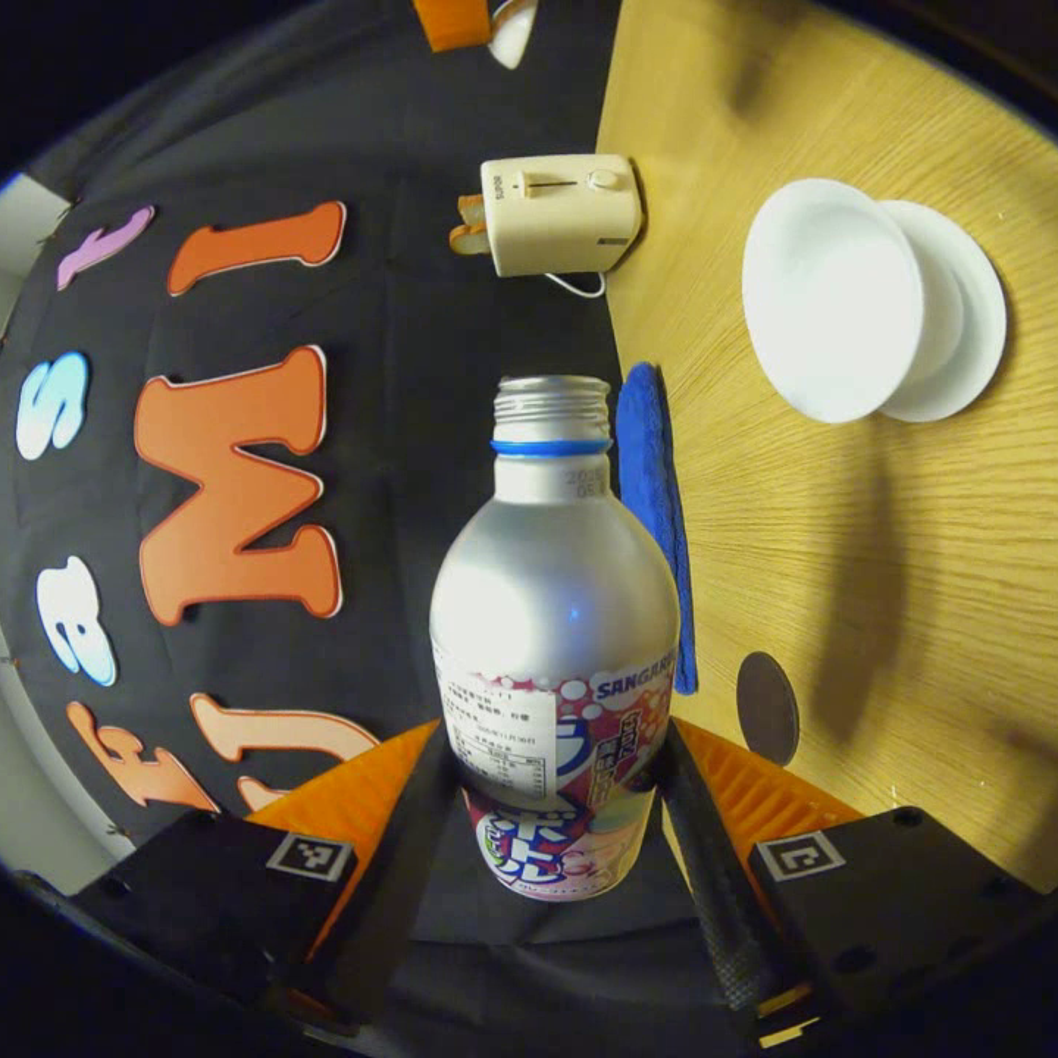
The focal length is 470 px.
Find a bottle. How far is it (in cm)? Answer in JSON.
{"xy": [557, 597], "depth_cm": 9.3}
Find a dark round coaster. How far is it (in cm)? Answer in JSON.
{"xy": [766, 695], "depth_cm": 27.9}
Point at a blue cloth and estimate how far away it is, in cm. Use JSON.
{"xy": [642, 423], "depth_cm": 46.2}
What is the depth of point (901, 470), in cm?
14.5
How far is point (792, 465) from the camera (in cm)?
23.3
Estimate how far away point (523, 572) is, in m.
0.096
